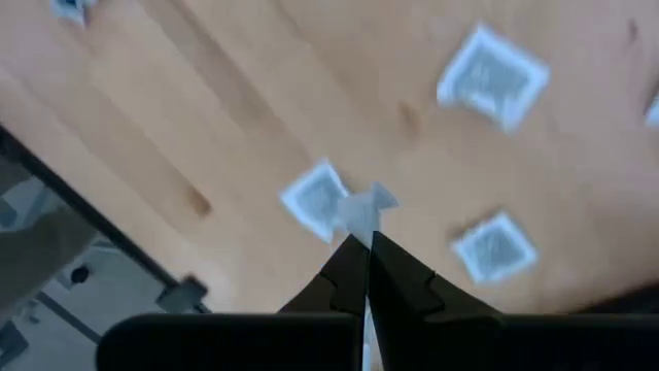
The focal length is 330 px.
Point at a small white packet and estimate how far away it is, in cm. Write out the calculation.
Location: (495, 78)
Opposite edges: (454, 59), (529, 107)
Apparent span = sqrt((529 - 454)^2 + (107 - 59)^2) = 89 px
True span ≈ 5.8 cm
Distance = focal length * true span / apparent span = 330 * 5.8 / 89 = 21.5 cm
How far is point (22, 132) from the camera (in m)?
0.256
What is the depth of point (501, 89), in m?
0.207
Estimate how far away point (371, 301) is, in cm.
9.0
